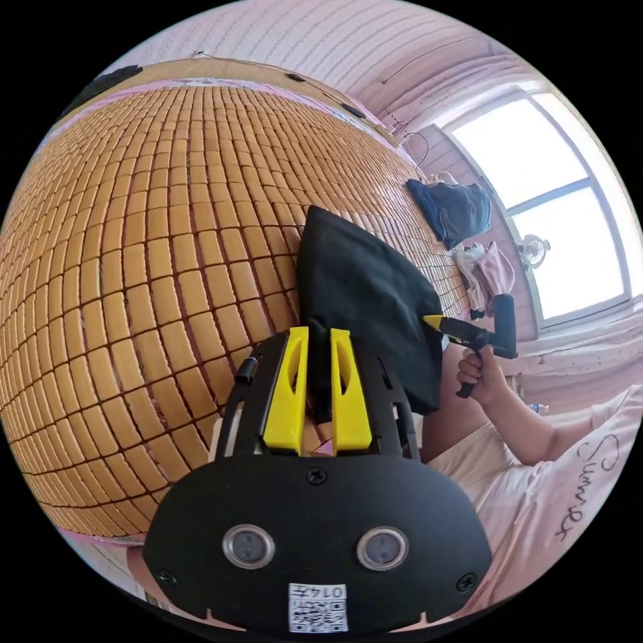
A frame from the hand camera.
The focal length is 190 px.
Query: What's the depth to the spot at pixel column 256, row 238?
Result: 17.6cm.
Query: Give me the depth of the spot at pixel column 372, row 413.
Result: 6.9cm.
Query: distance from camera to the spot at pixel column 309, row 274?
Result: 18.6cm.
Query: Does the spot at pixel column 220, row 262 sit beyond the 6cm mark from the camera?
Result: Yes.
